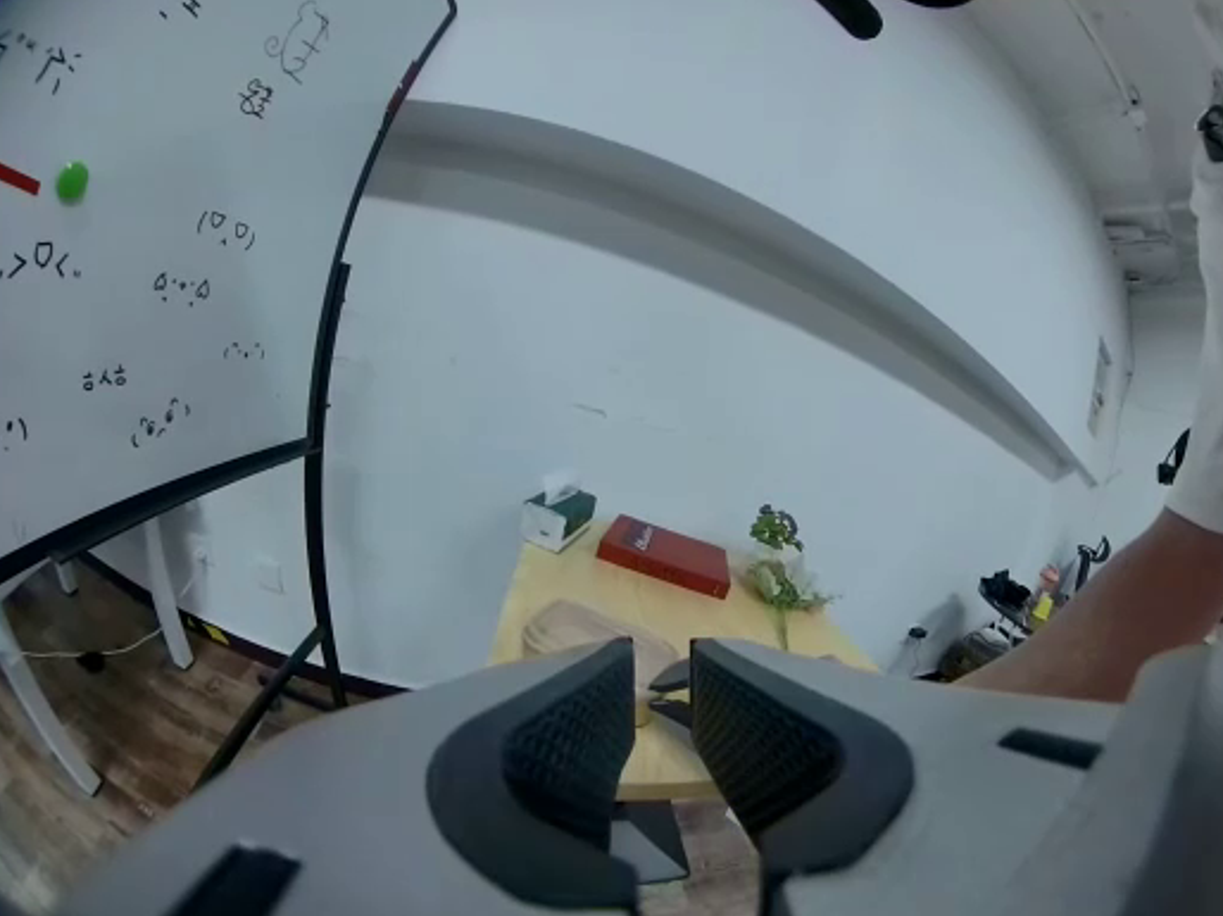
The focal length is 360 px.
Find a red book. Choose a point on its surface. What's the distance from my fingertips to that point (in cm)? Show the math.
Where the fingertips would meet: at (678, 635), depth ≈ 11.0 cm
Red book: at (641, 548), depth ≈ 65.5 cm
Forward = object depth - fingertip depth = 65.5 - 11.0 = 54.5 cm
Right of the fingertips ≈ -3.1 cm
Down from the fingertips ≈ 9.1 cm
Total distance = sqrt(forward^2 + right^2 + down^2) = sqrt(54.5^2 + (-3.1)^2 + 9.1^2) = 55.3 cm
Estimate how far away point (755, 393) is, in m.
0.844
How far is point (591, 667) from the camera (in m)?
0.089
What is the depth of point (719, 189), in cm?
57.2
